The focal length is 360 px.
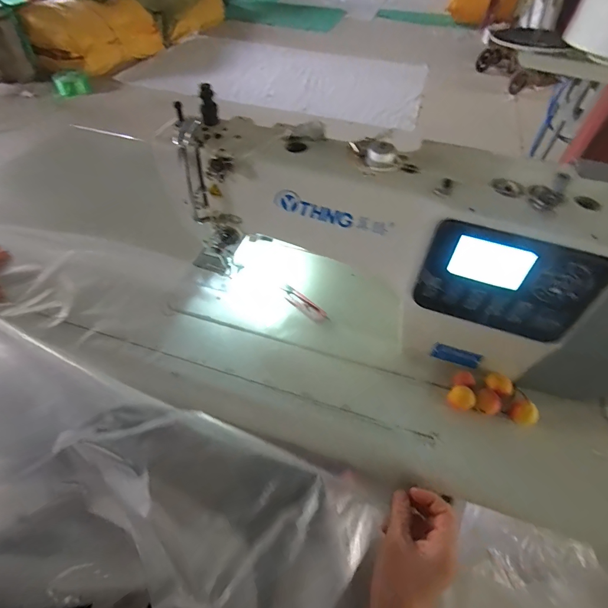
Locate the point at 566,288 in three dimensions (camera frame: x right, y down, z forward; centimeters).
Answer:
(23.1, -1.3, 31.9)

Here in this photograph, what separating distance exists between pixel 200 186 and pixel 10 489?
40.5 centimetres

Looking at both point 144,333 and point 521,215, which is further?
point 144,333

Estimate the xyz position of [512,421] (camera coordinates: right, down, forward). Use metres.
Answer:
(0.239, 0.134, 0.415)

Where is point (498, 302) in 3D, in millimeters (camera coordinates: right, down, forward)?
(187, -1, 348)

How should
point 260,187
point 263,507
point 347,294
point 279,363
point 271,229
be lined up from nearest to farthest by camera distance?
point 263,507 → point 260,187 → point 271,229 → point 279,363 → point 347,294

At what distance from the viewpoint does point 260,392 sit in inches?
17.48

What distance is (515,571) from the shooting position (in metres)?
0.664

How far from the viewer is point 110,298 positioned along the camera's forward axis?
51.4cm

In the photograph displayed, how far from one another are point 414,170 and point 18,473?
49.2cm

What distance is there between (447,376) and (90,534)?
45.0 cm

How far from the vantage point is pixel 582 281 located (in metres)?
0.309

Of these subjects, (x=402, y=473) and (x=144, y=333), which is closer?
(x=402, y=473)

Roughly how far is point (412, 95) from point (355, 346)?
2474 millimetres

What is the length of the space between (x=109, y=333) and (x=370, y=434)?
1.179ft

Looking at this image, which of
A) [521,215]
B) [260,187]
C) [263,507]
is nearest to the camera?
[521,215]

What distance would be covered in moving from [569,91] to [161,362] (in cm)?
185.8

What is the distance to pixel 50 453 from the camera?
0.369 m

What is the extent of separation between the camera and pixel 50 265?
1.798 feet

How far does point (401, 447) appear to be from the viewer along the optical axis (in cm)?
40.3

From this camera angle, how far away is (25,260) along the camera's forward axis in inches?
21.86

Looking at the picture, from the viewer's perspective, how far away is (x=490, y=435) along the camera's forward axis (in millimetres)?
421

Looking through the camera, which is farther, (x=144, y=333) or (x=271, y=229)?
(x=144, y=333)
